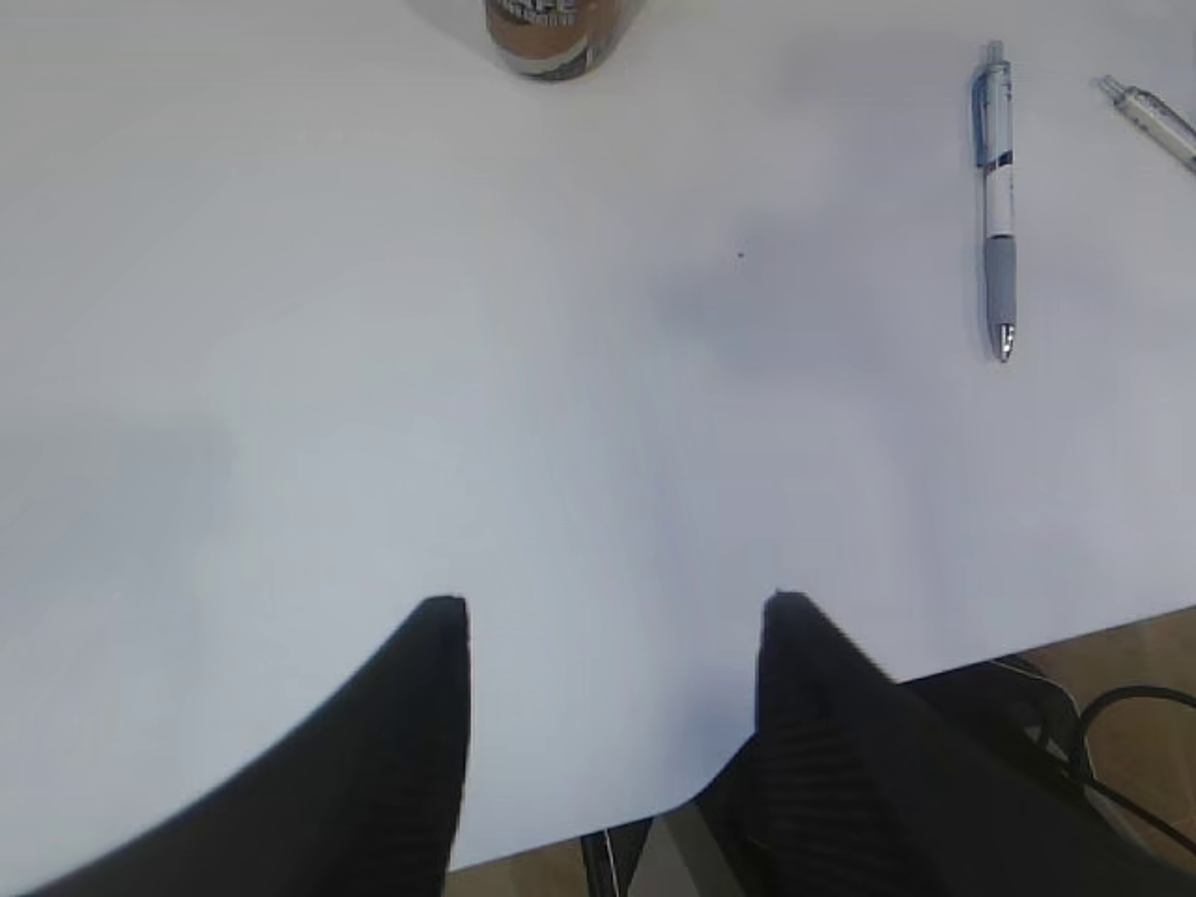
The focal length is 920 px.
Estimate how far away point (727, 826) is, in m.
0.398
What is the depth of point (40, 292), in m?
0.382
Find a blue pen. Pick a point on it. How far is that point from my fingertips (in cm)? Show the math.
Where the fingertips would meet: pixel (616, 661), depth ≈ 12.0 cm
Blue pen: pixel (1000, 187), depth ≈ 40.9 cm
Ahead = object depth − fingertip depth = 40.9 − 12.0 = 28.9 cm
Right of the fingertips ≈ 17.5 cm
Down from the fingertips ≈ -13.4 cm
Straight-line distance = √(ahead² + right² + down²) = √(28.9² + 17.5² + (-13.4)²) = 36.3 cm
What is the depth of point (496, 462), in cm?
38.4
